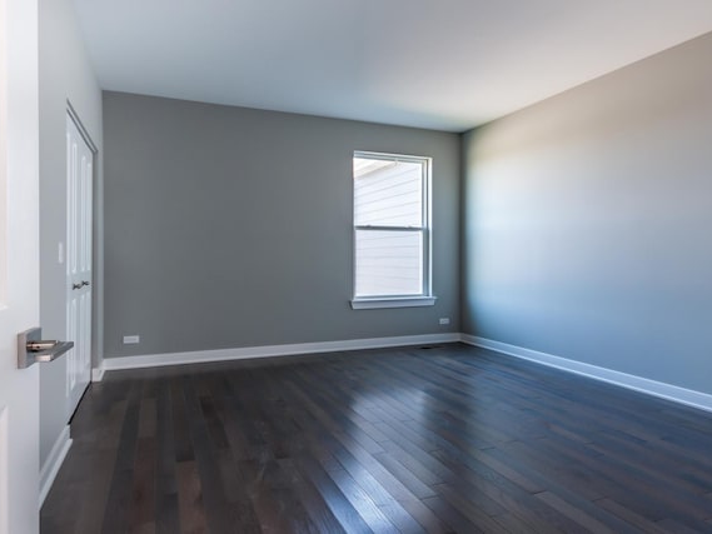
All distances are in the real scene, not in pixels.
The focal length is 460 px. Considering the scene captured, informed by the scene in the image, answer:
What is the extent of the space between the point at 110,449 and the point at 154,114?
3.29 m

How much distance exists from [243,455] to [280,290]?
2.70 meters

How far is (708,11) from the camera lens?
2.95 meters

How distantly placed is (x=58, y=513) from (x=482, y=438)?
2169 mm

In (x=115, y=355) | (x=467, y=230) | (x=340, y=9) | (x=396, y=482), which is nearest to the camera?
(x=396, y=482)

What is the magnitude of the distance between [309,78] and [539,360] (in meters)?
3.56

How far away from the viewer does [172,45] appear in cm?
351

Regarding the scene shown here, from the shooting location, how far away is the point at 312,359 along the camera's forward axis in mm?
4868

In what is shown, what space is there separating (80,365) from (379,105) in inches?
143

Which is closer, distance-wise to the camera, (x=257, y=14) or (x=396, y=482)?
(x=396, y=482)

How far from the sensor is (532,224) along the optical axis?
481 cm

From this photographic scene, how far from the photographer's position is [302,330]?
5.19m

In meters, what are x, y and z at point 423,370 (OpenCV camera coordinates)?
(0.65, 1.00, 4.42)

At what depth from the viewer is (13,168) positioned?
81 centimetres

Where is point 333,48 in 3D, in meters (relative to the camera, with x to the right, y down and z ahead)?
(-0.17, -1.68, 3.52)

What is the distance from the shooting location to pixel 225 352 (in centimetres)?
486

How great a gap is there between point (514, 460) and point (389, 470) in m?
0.69

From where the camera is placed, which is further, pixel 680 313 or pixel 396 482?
pixel 680 313

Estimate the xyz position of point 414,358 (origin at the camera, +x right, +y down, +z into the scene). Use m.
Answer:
(0.64, 0.99, 4.95)

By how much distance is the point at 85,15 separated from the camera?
3.10m

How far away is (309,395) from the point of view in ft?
11.8

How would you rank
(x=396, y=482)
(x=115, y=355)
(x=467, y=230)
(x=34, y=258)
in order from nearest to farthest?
(x=34, y=258), (x=396, y=482), (x=115, y=355), (x=467, y=230)

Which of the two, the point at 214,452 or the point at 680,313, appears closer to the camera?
the point at 214,452
